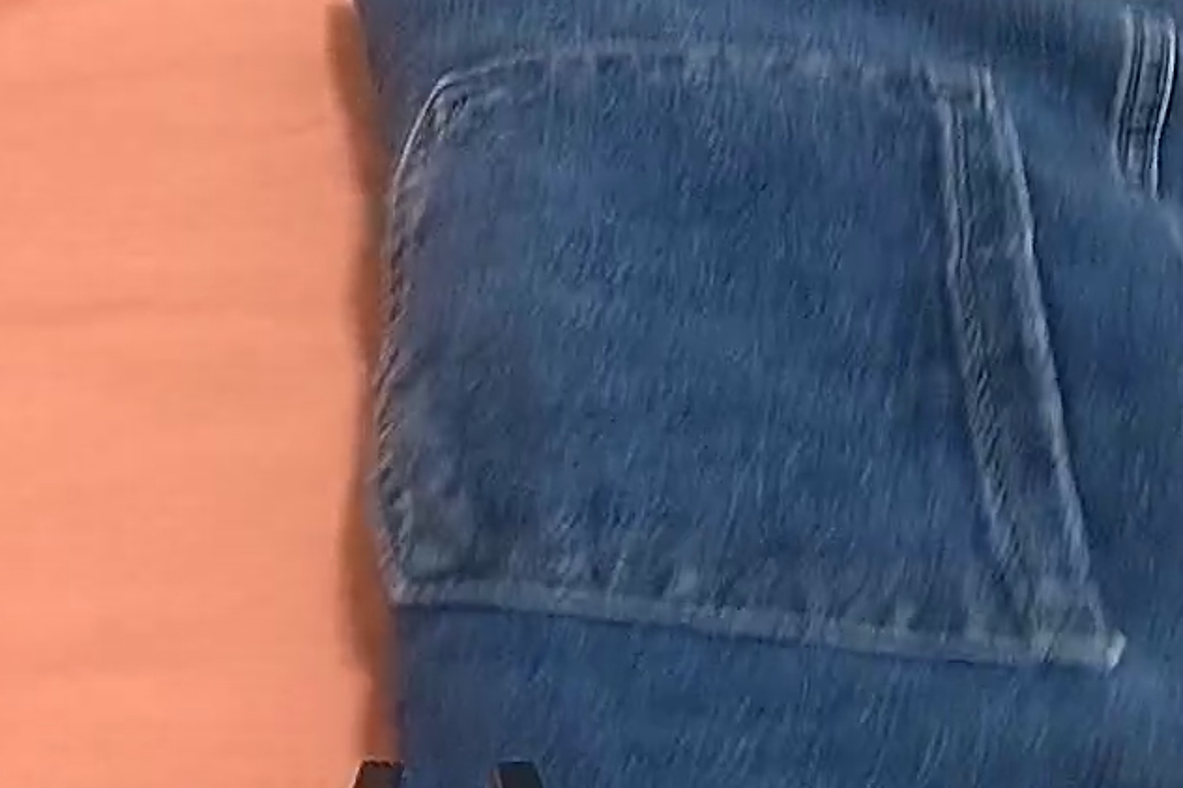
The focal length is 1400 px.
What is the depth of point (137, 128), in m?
0.291
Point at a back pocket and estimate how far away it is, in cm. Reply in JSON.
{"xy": [832, 380], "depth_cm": 23.0}
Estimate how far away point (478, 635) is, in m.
0.206
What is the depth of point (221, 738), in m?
0.215
